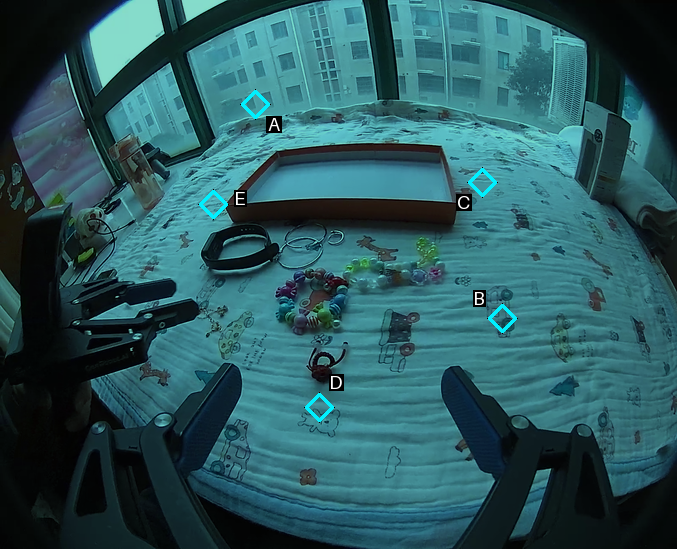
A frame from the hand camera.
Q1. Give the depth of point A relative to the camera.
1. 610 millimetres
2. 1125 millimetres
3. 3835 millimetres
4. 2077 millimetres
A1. 1

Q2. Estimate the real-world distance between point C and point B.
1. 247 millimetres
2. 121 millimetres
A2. 1

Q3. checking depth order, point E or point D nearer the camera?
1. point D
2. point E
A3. 1

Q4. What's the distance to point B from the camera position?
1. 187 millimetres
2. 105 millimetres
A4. 1

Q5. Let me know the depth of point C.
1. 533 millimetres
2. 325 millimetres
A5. 2

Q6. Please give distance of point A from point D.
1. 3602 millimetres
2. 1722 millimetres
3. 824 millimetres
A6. 3

